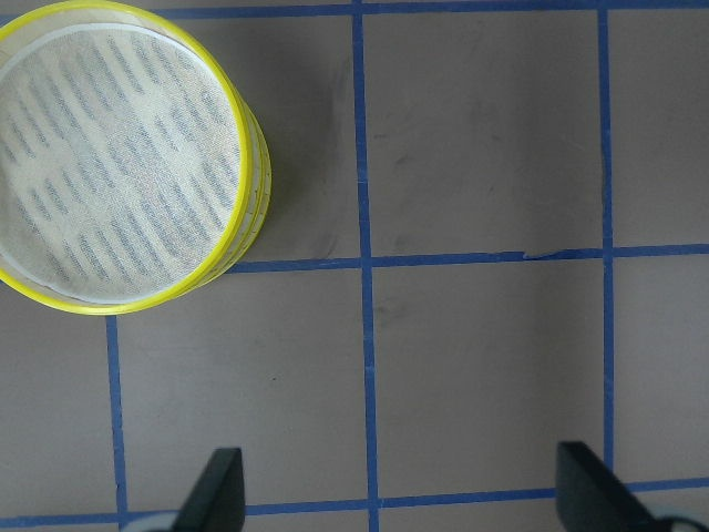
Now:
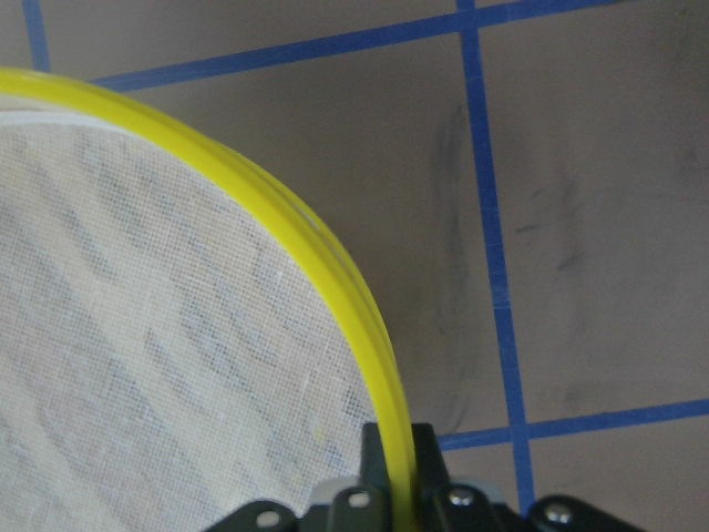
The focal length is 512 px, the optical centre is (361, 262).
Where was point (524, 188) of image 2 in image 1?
[381, 112]
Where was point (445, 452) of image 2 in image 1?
[320, 270]
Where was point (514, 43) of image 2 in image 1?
[383, 27]
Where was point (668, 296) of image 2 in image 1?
[461, 187]
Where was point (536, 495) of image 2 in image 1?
[373, 305]
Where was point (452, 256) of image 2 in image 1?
[335, 148]
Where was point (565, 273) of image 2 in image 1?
[401, 166]
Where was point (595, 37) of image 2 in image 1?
[429, 29]
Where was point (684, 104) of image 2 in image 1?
[477, 74]
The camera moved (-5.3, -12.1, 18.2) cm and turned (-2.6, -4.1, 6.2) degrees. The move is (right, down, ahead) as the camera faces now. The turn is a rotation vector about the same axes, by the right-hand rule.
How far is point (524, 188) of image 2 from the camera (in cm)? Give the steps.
In image 1: (381, 112)
Lens distortion: small
Corrected for the turn = (381, 112) rotated by (2.6, 4.1, -6.2) degrees = (400, 82)
Shift in x = 400 - 524 = -124 px
Pixels from centre = 400 - 361 = 39 px
Depth = (focal length · move right - pixels from centre · move ahead) / shift = (512 · (-5.3) - 39 · 18.2) / (-124) = (-2713.6 - 709.8) / (-124) = -3423.4 / (-124) = 27.6 cm
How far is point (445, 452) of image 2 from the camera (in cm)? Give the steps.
In image 1: (320, 270)
Lens distortion: small
Corrected for the turn = (320, 270) rotated by (2.6, 4.1, -6.2) degrees = (357, 249)
Shift in y = 249 - 452 = -203 px
Pixels from centre = 249 - 262 = -13 px
Depth = (focal length · move down - pixels from centre · move ahead) / shift = (512 · (-12.1) - (-13) · 18.2) / (-203) = (-6195.2 - (-236.6)) / (-203) = -5958.6 / (-203) = 29.4 cm
